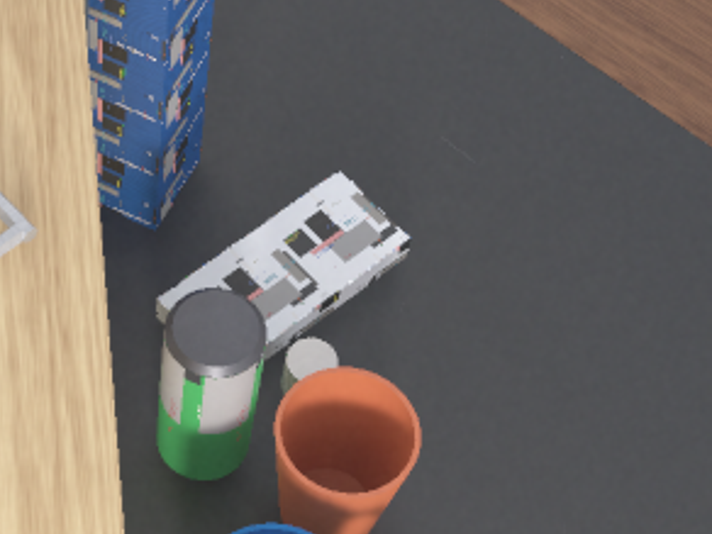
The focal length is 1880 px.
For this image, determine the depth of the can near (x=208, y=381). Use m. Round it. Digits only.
0.96
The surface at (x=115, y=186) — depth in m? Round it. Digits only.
1.13
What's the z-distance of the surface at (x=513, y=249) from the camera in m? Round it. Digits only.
1.17
